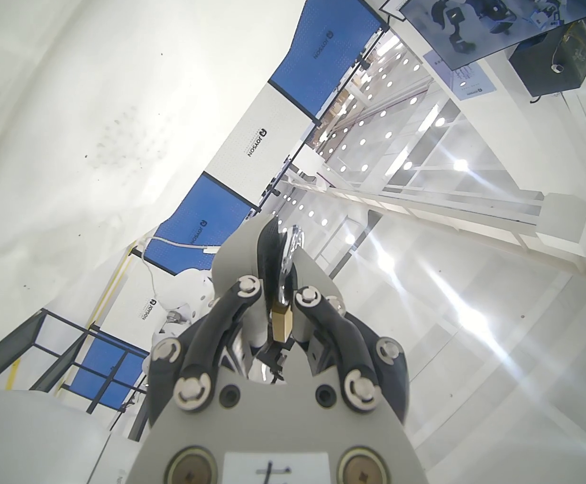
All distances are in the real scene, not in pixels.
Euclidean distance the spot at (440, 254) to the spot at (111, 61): 7.02 m
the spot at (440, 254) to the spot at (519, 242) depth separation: 1.25 m
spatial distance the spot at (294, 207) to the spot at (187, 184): 9.87 m
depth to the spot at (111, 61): 0.12 m
